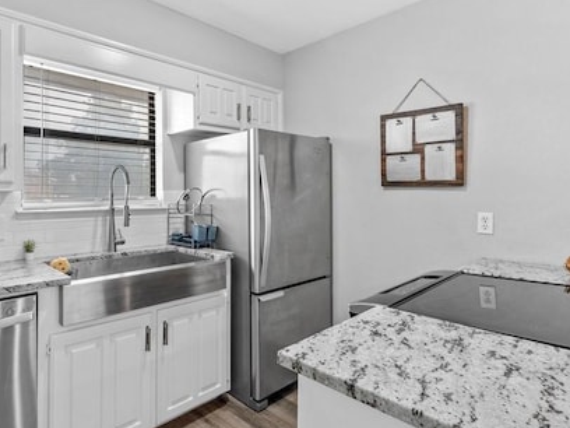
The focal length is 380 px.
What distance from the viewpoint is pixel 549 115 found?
2.19 metres

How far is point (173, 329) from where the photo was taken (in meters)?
2.06

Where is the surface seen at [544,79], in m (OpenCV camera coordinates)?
(1.35, -0.72, 2.19)

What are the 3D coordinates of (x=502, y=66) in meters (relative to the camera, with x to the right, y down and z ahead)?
(1.21, -0.84, 2.31)

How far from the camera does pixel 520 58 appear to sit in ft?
7.40

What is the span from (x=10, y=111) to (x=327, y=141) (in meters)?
2.10

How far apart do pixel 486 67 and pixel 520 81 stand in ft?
0.66

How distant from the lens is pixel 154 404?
1.96 m

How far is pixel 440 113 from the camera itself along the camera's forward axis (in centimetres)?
250

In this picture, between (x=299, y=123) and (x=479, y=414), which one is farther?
(x=299, y=123)

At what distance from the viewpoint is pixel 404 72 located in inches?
105

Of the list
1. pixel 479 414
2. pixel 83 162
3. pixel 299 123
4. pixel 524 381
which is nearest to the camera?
pixel 479 414

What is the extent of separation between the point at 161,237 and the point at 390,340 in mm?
2030

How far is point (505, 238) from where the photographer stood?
2337mm

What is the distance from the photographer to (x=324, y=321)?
9.78ft

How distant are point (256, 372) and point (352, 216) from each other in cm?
130

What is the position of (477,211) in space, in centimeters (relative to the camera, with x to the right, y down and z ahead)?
(110, -2, 242)

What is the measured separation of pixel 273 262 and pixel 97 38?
5.67 feet

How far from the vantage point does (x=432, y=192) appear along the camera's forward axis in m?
2.58

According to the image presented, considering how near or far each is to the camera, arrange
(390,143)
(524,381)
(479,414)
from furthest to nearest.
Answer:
1. (390,143)
2. (524,381)
3. (479,414)

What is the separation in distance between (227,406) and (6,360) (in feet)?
4.51

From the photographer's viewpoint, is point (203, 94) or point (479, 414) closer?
point (479, 414)

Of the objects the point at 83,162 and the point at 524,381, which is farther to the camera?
the point at 83,162
